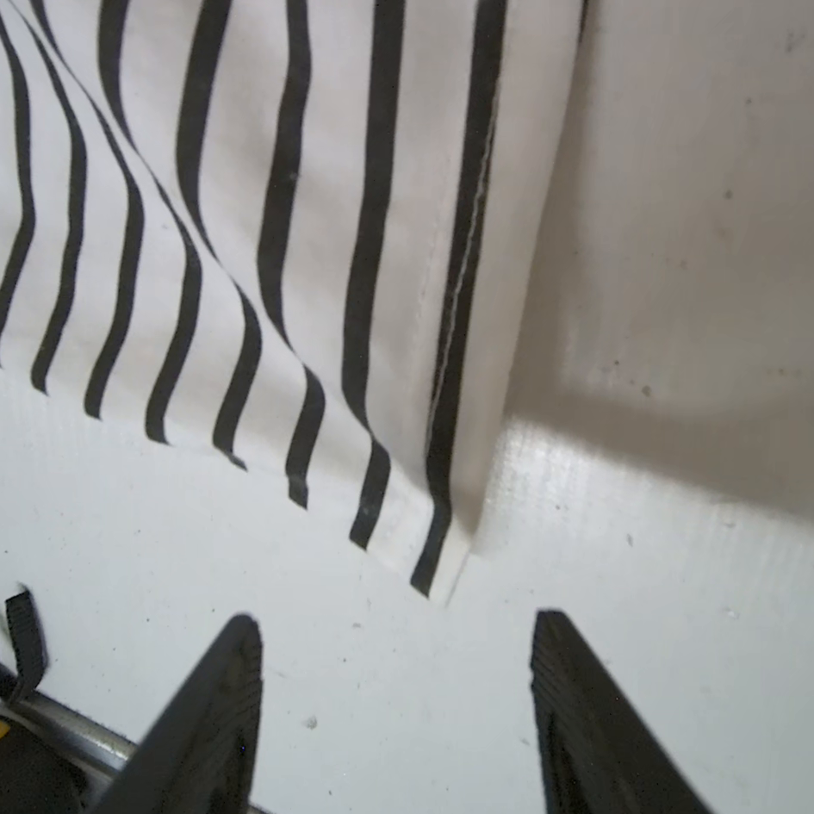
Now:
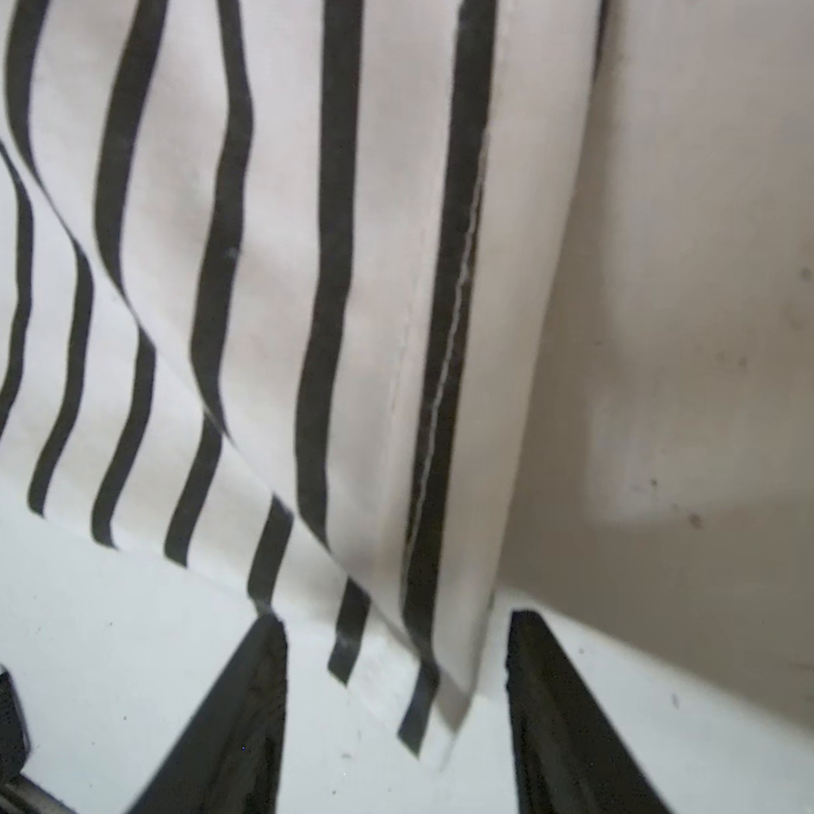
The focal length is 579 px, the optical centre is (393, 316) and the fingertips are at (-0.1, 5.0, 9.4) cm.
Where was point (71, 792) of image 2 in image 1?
[88, 701]
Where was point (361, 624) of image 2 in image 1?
[382, 492]
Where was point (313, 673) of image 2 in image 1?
[335, 543]
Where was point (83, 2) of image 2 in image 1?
out of view
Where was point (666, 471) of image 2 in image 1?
[626, 353]
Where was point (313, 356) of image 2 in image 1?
[359, 256]
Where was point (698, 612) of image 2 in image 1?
[648, 463]
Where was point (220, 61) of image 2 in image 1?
[284, 20]
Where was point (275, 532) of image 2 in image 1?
[309, 419]
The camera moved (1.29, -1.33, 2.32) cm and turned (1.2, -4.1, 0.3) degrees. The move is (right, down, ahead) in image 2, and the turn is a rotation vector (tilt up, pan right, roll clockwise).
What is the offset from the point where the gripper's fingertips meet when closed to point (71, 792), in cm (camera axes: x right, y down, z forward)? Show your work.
Same point in image 1: (88, 701)
Lens distortion: small
Corrected for the turn = (88, 701) rotated by (-1.2, 4.1, -0.3) degrees = (137, 707)
Shift in y = 707 − 792 = -85 px
Pixels from centre = 707 − 316 = 391 px
Depth = (focal length × move down − pixels from centre × move ahead) ÷ shift = (579 × (-1.33) − 391 × 2.32) ÷ (-85) = (-770.07 − 907.12) ÷ (-85) = -1677.19 ÷ (-85) = 19.7 cm
Right of the camera ≈ -11.0 cm
Down from the camera ≈ 15.2 cm
Offset = (right, down, depth) − fingertips = (-11.0, 15.2, 19.7) − (-0.1, 5.0, 9.4) = (-10.9, 10.2, 10.3) cm
Between the fingers? no
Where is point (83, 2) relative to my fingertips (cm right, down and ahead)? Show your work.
Same point in image 1: out of view, so can't triangulate
Depth by eye ≈ 9.3 cm
Right of the camera ≈ -5.0 cm
Down from the camera ≈ -4.8 cm
Offset = (right, down, depth) − fingertips = (-5.0, -4.8, 9.3) − (-0.1, 5.0, 9.4) = (-4.9, -9.8, -0.1) cm
Between the fingers? no
